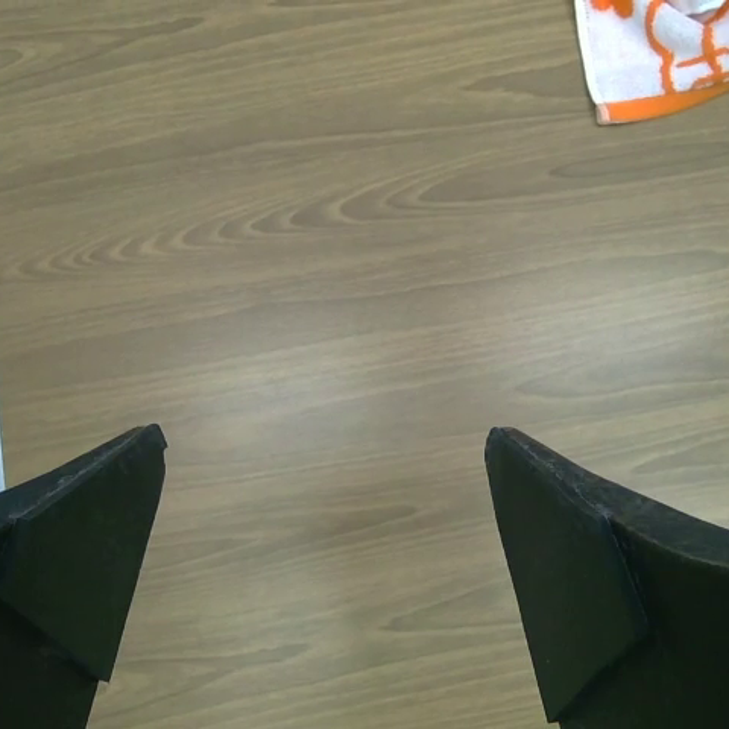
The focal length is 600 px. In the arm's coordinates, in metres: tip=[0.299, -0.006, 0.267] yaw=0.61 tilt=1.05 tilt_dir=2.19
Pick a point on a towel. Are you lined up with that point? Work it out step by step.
Towel: at (658, 56)
Going straight down, the gripper lands at: (344, 456)
Gap right in the picture ≈ 0.226 m
Gap up in the picture ≈ 0.281 m
Picture right, in the arm's axes = (cos(yaw), sin(yaw)) = (cos(0.61), sin(0.61)) = (0.820, 0.573)
Picture up, in the arm's axes = (-sin(yaw), cos(yaw)) = (-0.573, 0.820)
Move = gap right × picture right + gap up × picture up = 0.226 × (0.820, 0.573) + 0.281 × (-0.573, 0.820) = (0.024, 0.360) m
New position = tip + move = (0.299, -0.006) + (0.024, 0.360) = (0.323, 0.354) m
Length of the move = √(0.024² + 0.360²) = 0.361 m
Lined up (within 0.02 m)? 0.361 ≥ 0.02, so no
